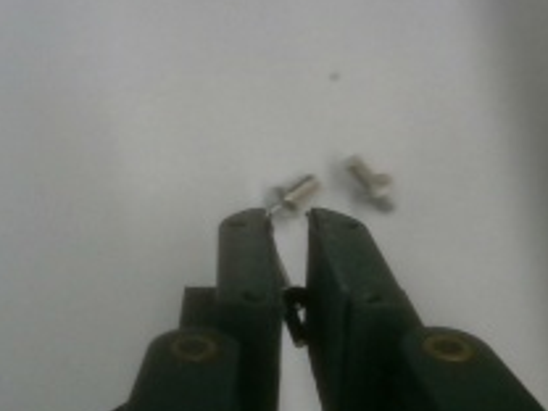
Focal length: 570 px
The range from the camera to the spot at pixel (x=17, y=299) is 129mm.
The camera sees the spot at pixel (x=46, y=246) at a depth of 132mm.
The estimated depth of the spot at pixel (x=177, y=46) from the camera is 143mm.
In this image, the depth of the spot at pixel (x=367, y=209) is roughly 141mm.
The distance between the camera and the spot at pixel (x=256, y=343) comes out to 73mm.
